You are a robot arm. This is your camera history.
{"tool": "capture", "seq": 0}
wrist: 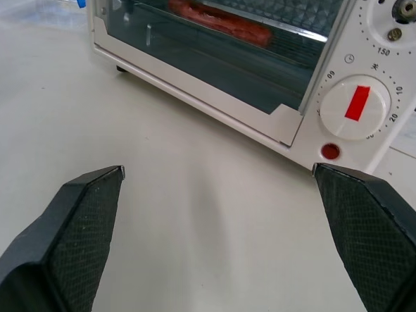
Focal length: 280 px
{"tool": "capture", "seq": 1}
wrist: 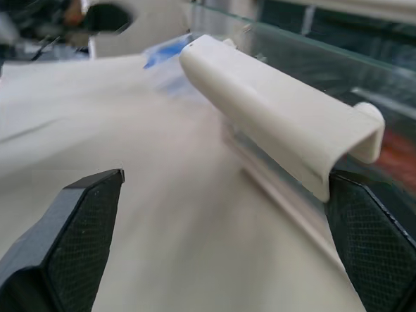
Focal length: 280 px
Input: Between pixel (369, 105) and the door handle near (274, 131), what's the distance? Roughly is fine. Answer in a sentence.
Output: As the crow flies, pixel (369, 105) to the door handle near (274, 131) is 34 mm.
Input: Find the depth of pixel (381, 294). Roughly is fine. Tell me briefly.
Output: The z-distance from the camera to pixel (381, 294) is 65 mm.
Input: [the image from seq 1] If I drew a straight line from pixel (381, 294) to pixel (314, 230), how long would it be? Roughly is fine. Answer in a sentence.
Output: The segment joining pixel (381, 294) and pixel (314, 230) has a length of 160 mm.
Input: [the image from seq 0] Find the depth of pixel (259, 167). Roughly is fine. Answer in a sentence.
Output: Seen from the camera, pixel (259, 167) lies at a depth of 257 mm.
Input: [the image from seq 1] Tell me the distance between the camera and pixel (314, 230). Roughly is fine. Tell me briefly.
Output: From the lens, pixel (314, 230) is about 217 mm away.
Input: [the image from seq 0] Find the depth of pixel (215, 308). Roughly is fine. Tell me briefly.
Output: The z-distance from the camera to pixel (215, 308) is 149 mm.
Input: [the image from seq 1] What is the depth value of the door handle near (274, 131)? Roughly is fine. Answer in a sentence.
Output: The camera sees the door handle near (274, 131) at a depth of 99 mm.
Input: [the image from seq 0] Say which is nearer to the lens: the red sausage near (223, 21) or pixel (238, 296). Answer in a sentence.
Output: Weighing the red sausage near (223, 21) against pixel (238, 296) for camera distance, the nearer is pixel (238, 296).
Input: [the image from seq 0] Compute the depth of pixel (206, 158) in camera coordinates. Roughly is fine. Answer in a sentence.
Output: Relative to the camera, pixel (206, 158) sits at a depth of 261 mm.
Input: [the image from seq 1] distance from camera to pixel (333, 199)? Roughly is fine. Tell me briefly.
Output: The depth at pixel (333, 199) is 85 mm.
